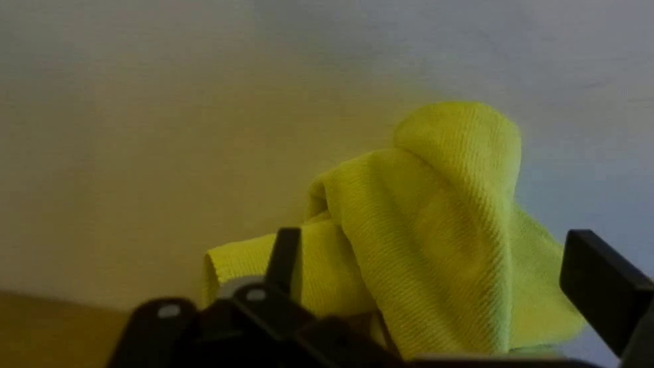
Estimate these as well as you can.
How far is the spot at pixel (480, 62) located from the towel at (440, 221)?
10.2cm
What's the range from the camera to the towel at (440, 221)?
20.7cm
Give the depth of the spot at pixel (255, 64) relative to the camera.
26.6cm
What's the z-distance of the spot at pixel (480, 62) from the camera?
25.8cm
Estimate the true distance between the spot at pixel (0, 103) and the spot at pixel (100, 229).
8.9cm
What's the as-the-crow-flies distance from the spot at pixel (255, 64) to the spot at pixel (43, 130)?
12.7cm
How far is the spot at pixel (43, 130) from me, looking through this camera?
28.2cm
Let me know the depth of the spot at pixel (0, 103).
28.0cm
